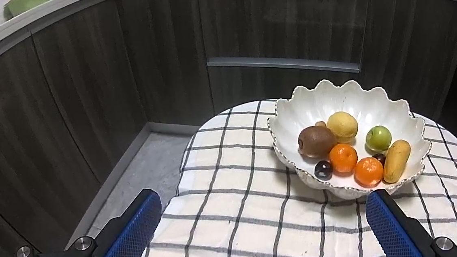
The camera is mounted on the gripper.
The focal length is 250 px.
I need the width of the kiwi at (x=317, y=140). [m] About 0.064 m.
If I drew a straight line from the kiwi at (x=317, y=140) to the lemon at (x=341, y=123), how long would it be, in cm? About 6.1 cm.
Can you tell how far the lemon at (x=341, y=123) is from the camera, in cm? About 42.2 cm.
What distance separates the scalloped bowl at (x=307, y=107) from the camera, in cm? About 50.0 cm.
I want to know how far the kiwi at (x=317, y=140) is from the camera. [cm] About 39.8 cm.
